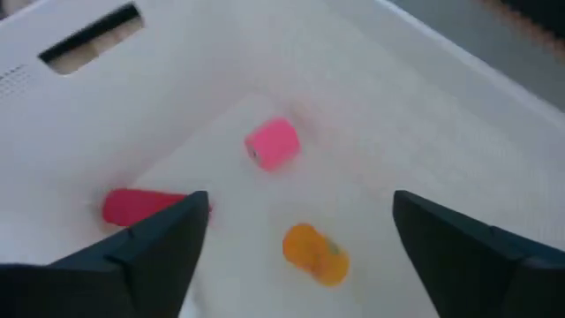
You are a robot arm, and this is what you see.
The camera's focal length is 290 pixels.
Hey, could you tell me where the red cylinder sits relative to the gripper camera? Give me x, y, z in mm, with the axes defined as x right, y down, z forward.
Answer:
(-169, 55, 334)
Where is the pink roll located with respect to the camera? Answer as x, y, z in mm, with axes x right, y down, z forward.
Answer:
(-11, -18, 338)
